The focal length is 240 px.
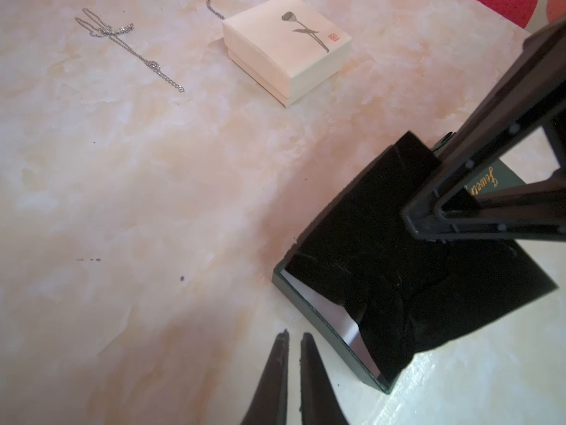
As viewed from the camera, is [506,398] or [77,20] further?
[77,20]

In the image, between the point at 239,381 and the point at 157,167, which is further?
the point at 157,167

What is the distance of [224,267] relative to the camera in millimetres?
164

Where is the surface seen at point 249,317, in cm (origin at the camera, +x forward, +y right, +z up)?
(15.3, -2.1, -6.2)

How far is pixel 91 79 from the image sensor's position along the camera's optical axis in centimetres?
21.9

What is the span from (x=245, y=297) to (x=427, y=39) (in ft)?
1.213

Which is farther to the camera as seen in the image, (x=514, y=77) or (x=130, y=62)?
(x=130, y=62)

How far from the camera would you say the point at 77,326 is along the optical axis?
0.145m

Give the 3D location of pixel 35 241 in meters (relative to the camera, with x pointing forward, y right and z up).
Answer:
(0.162, -0.158, -0.017)

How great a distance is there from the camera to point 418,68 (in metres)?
0.272

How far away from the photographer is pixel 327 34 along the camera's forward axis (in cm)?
22.0

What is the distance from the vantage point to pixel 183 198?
0.594 feet

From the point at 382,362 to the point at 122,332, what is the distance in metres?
0.145

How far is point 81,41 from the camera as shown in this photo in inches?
9.34

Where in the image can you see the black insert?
[375,265]

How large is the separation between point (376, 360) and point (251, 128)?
184 millimetres

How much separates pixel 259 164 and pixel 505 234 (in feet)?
0.528

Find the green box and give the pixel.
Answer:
[310,313]

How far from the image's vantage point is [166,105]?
21.5 cm
